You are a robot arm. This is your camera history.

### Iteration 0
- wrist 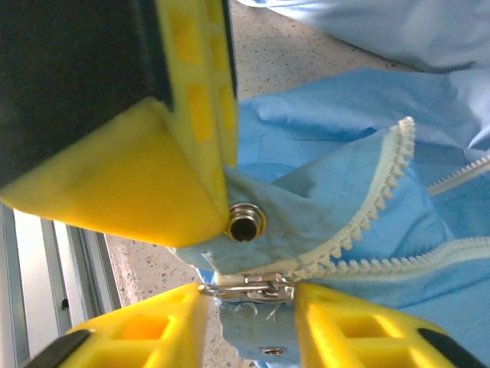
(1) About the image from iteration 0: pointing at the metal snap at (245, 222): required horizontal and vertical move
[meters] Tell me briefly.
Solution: Move the gripper 0.001 metres to the left and 0.034 metres up.

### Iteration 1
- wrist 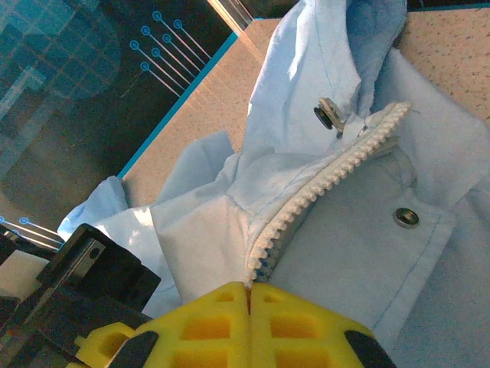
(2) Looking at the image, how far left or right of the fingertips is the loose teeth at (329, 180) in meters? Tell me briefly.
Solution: About 0.027 metres to the right.
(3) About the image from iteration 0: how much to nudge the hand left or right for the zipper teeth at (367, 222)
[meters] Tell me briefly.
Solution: Roughly 0.031 metres to the right.
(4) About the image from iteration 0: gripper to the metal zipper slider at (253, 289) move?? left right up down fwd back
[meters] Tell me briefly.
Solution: Move the gripper 0.001 metres to the right, 0.010 metres up and 0.006 metres back.
